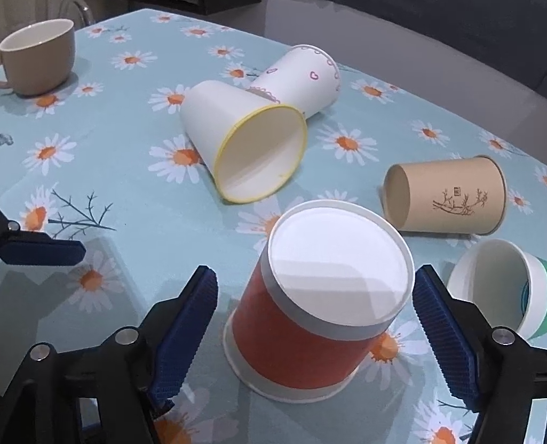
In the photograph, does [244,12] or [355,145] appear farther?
[244,12]

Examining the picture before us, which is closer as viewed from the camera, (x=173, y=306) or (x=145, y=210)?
(x=173, y=306)

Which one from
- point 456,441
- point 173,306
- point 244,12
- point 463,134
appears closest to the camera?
point 173,306

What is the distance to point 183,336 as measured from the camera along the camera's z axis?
91 millimetres

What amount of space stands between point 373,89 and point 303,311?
0.409 meters

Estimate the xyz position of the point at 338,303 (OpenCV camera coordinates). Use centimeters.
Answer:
(2.0, 2.6, 9.9)

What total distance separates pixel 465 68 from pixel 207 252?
93.3cm

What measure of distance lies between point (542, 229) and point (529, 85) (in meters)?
0.714

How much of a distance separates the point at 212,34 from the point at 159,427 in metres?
0.531

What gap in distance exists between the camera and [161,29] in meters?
0.463

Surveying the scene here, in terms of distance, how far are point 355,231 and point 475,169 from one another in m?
0.161

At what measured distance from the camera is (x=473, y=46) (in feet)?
2.312

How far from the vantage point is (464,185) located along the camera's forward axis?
0.689 ft

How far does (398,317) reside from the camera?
0.197 metres

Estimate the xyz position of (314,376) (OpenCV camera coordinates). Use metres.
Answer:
(0.015, 0.066, 0.128)

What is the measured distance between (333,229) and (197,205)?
0.139 m

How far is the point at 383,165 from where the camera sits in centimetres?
30.2

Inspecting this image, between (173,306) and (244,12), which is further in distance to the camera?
(244,12)

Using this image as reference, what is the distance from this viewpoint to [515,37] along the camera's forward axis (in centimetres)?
61.6

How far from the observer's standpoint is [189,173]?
25.4cm

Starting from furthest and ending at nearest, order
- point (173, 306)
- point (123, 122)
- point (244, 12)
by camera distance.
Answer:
point (244, 12) → point (123, 122) → point (173, 306)

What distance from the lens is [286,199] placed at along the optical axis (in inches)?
9.95

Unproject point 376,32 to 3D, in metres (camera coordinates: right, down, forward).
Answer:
(0.300, -0.566, 0.829)
